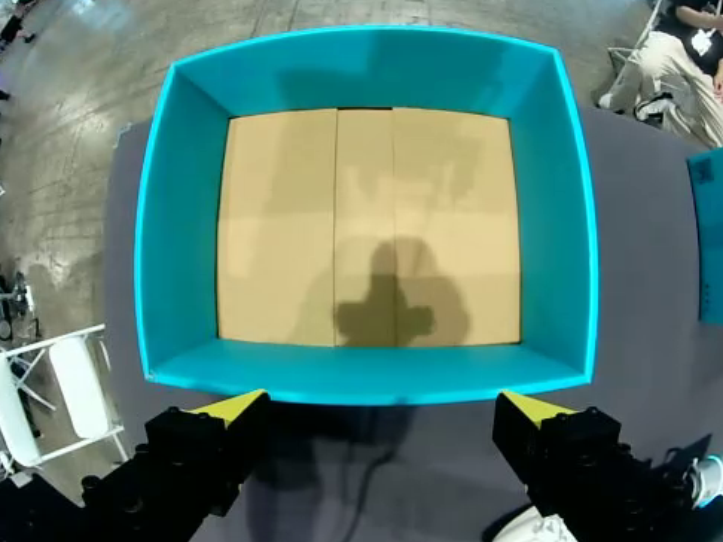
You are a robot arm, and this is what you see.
farther from camera (the point at 188,52 vs the point at 176,152): the point at 188,52
the point at 509,319 depth (from camera): 32.9 cm
the point at 363,90/the point at 255,157 closer to camera: the point at 363,90
the point at 237,78 z distance from camera: 26.5 cm
lens-to-point at 566,371 distance: 20.9 cm
